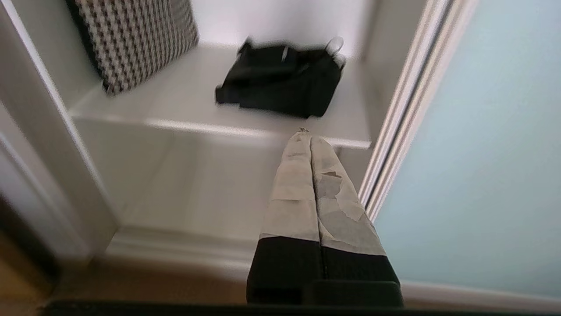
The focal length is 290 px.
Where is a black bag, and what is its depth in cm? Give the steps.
Pixel: (283, 78)
Edges: (232, 67), (337, 84)
Size in the image = sqrt((337 - 232)^2 + (84 - 67)^2) = 106 px
Actual size: about 27.7 cm
Depth = focal length * actual size / size in the image = 290 * 27.7 / 106 = 75.8 cm
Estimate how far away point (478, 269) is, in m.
0.750
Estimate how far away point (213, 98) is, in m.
0.732
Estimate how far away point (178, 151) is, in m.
1.217
